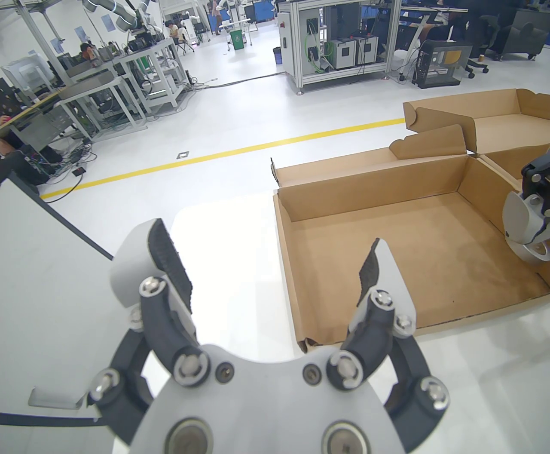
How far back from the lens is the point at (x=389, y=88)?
Its depth is about 226.2 cm.
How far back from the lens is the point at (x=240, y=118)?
Its depth is about 236.1 cm.
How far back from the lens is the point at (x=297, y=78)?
Its depth is about 240.7 cm.
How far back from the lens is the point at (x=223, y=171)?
Its depth is about 174.8 cm.
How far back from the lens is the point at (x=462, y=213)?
Its depth is about 31.0 cm.
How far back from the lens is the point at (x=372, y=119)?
Its depth is about 189.4 cm.
